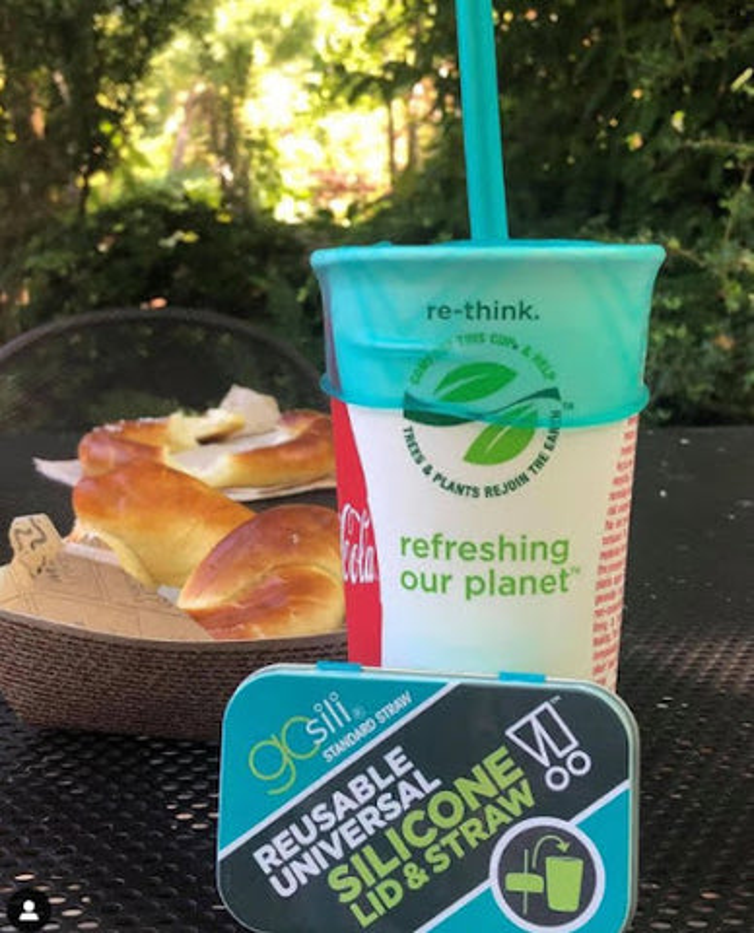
How wide should I open the fingers to get around the paper cup @ (484, 451)?
Answer:
Approximately 7.7 cm.
Sanity check: how long is the teal silicone lid @ (490, 327) really?
Answer:
My estimate is 8.2 cm.
Checking: how far is the paper cup @ (484, 451) from my camera right now?
Answer:
Looks like 47.7 cm.
